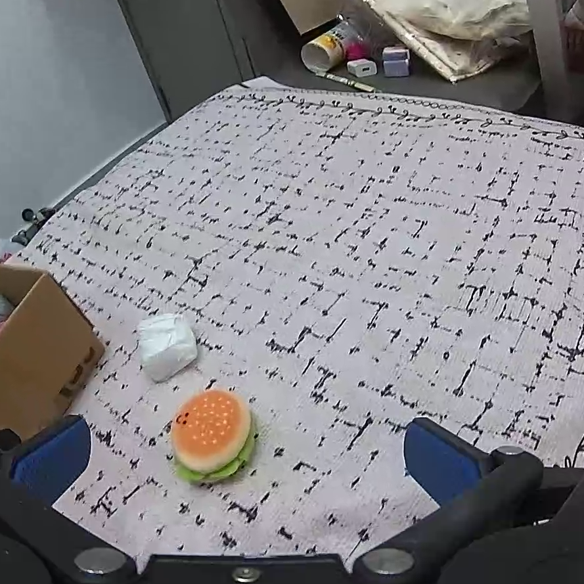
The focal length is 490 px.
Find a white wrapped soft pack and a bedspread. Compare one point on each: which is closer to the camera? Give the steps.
White wrapped soft pack: at (168, 347), depth ≈ 35.3 cm
Bedspread: at (397, 237), depth ≈ 39.6 cm
Compare the depths: 35.3 < 39.6
Closer to the camera: white wrapped soft pack
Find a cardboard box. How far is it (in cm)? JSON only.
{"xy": [22, 352], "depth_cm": 33.2}
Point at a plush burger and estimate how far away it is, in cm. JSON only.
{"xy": [213, 435], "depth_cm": 28.1}
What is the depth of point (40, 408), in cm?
34.7
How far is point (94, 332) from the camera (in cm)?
39.1
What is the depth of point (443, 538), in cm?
6.1
